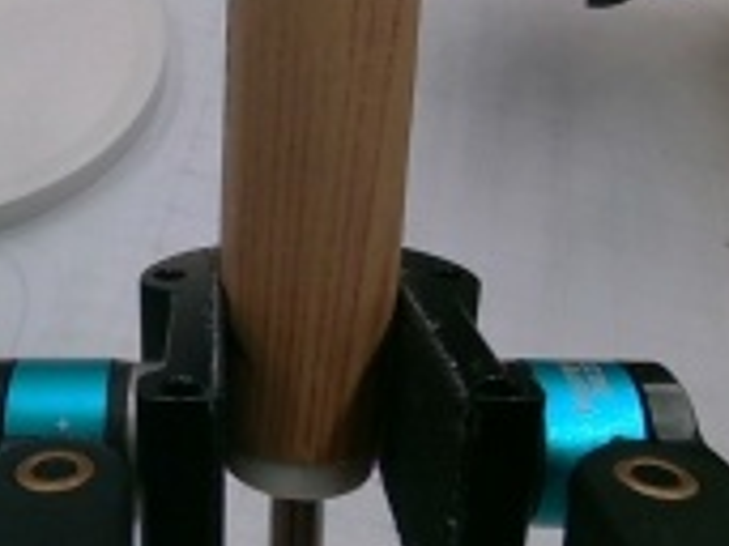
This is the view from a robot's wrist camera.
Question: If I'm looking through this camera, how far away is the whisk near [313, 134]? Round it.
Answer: Around 9 centimetres.

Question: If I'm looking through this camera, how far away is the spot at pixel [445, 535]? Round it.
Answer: Around 8 centimetres.

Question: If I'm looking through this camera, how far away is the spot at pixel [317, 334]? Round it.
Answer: Around 10 centimetres.

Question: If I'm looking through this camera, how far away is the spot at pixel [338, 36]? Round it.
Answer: Around 9 centimetres.

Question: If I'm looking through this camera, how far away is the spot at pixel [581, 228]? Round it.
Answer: Around 38 centimetres.

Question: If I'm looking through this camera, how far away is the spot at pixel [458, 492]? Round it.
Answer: Around 8 centimetres.

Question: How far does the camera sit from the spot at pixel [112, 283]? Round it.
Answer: Close to 30 centimetres.

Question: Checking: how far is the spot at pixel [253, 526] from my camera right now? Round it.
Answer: Estimated at 27 centimetres.

